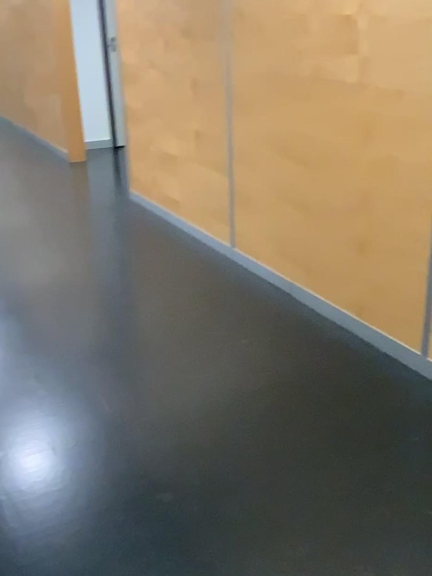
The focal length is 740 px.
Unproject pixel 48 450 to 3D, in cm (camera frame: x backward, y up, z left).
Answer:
(-253, -55, 57)

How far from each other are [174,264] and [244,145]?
2.74 ft

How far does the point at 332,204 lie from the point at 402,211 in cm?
46

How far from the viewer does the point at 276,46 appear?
134 inches

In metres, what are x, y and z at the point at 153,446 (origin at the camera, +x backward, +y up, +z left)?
(-2.53, -0.54, 0.21)

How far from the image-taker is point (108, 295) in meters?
3.84

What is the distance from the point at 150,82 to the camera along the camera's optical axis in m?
4.79

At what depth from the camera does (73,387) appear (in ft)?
9.66

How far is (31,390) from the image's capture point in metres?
2.93

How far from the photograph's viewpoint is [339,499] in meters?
2.22

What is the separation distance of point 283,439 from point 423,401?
23.2 inches

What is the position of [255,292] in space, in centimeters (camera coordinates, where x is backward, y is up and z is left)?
(-383, -2, -20)

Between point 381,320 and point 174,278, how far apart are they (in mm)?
1335

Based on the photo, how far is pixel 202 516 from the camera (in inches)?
85.4

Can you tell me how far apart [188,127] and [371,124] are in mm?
1693

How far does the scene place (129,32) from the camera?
4924 mm

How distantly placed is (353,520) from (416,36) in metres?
1.66

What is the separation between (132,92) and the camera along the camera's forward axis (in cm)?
503
